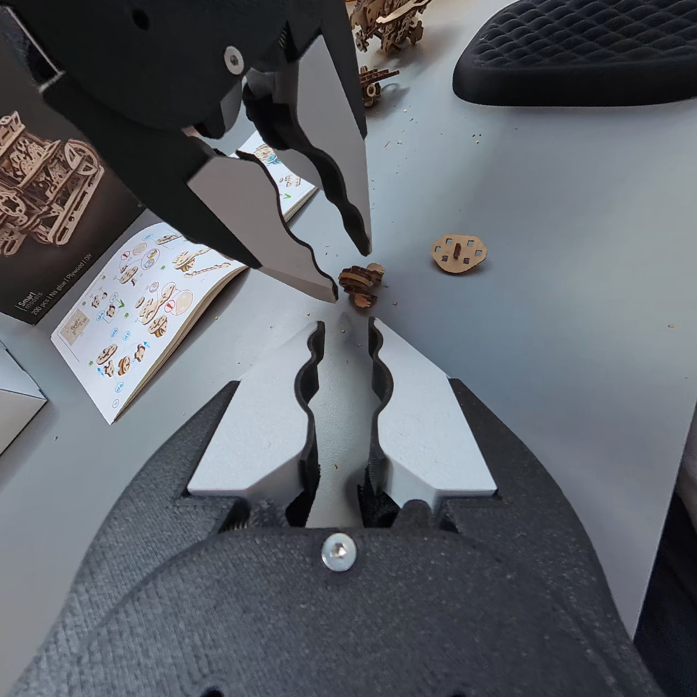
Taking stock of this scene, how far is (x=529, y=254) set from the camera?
172 millimetres

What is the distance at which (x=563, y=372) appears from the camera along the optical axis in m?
0.14

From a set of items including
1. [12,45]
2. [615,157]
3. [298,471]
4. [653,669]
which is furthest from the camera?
[12,45]

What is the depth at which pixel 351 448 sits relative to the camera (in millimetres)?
153

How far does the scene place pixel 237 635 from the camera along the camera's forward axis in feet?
0.14

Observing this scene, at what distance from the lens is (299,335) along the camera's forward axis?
11.9 centimetres

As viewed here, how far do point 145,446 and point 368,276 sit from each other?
0.593 feet

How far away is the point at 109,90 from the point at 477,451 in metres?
0.13

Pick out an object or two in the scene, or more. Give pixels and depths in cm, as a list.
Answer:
- black quilted cushion (588, 52): 20.6 cm
- open instruction booklet (151, 313): 23.1 cm
- partly built wooden model (384, 22): 26.7 cm
- dark kit box (49, 211): 26.5 cm
- flat oval wooden plate (458, 253): 17.4 cm
- small dark-and-light wooden sub-assembly (360, 284): 17.8 cm

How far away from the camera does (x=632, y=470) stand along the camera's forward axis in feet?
0.39

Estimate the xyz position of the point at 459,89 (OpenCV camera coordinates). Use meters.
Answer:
(0.095, -0.223, 0.251)

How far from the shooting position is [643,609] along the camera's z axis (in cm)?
10.5

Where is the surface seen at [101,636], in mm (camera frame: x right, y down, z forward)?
(-35, 41, 42)

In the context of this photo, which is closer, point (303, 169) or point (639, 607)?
point (639, 607)

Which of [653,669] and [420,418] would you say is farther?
[653,669]

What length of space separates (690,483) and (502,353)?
0.274ft

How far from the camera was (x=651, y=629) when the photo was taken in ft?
0.34

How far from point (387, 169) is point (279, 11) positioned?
0.17 metres
